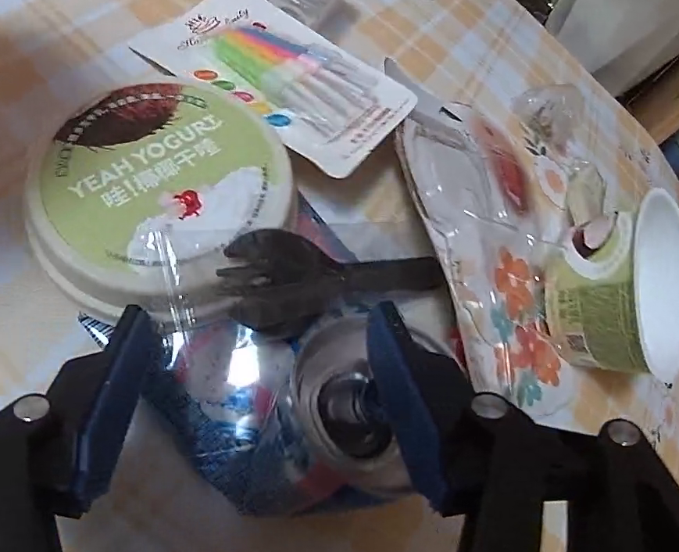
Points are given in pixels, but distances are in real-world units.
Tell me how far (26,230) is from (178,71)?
3.66 inches

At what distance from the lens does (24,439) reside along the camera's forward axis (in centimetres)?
6.4

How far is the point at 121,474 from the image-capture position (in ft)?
0.388

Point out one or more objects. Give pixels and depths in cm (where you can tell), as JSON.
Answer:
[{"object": "green yogurt lid", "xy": [159, 181], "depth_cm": 13.6}, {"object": "black plastic fork", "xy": [307, 278], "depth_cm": 14.4}, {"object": "rose vase", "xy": [644, 7], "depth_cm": 34.3}, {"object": "clear wrapper", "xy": [480, 195]}, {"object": "crushed blue can", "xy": [261, 422], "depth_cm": 12.9}, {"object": "checked tablecloth", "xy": [11, 7], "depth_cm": 14.7}]

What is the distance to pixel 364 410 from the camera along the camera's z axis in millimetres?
124

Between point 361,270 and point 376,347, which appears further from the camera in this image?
point 361,270

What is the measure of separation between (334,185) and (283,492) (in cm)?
12.0

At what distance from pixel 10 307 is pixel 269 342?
0.078m

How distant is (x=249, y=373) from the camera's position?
132mm

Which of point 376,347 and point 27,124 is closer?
point 376,347

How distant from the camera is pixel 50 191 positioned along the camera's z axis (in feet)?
0.402

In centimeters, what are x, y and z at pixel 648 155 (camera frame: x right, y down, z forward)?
(31.1, -10.1, 39.4)

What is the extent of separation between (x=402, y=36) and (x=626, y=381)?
0.244 meters

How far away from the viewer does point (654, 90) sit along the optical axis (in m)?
0.432

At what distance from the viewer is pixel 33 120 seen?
0.456 ft

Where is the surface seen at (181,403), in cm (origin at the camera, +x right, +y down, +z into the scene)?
(-4.3, 3.7, 12.7)

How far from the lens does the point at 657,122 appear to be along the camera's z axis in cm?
40.4

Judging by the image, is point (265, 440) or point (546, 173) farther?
point (546, 173)
